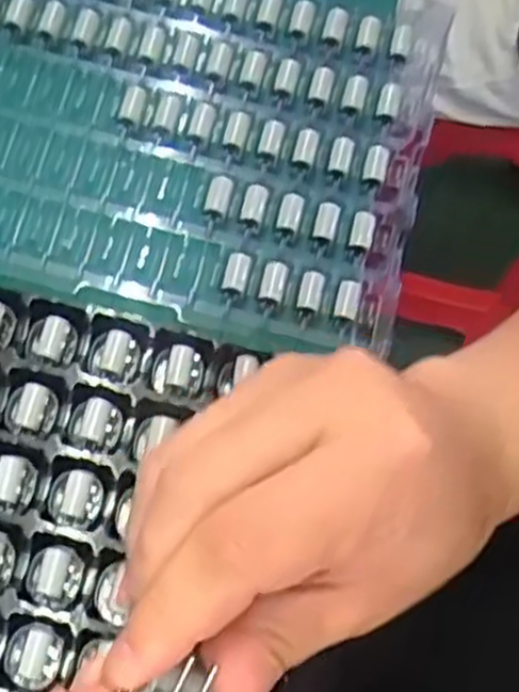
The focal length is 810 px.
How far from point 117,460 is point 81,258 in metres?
0.12

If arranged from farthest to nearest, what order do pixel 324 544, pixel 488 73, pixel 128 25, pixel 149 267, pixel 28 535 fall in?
pixel 488 73, pixel 128 25, pixel 149 267, pixel 28 535, pixel 324 544

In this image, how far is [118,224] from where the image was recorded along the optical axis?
1.423ft

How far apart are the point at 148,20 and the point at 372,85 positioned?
134 millimetres

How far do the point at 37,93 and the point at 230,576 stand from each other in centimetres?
36.2

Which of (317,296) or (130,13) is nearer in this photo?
(317,296)

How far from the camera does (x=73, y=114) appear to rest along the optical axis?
46.4 cm

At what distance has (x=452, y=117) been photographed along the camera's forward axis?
851mm

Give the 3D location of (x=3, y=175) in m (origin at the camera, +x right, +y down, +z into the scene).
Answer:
(-0.140, -0.092, 0.443)

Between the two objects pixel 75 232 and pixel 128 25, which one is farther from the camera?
pixel 128 25

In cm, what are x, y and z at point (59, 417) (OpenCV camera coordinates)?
(-9.9, 3.5, 38.7)

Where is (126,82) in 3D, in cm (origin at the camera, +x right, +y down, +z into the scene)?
(-7.7, -14.5, 47.1)

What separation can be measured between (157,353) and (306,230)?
11.3cm

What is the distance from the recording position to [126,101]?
1.554 feet

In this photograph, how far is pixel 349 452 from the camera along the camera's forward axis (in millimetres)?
194

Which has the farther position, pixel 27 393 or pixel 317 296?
pixel 317 296

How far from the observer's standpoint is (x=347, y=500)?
188 mm

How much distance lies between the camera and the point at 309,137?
0.47 meters

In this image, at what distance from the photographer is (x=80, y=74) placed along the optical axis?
469 millimetres

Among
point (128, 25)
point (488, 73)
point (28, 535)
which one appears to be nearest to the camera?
point (28, 535)

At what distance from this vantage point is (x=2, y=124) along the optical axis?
1.472 ft

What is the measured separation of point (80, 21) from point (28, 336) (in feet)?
0.64

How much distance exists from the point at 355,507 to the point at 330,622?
4.7cm
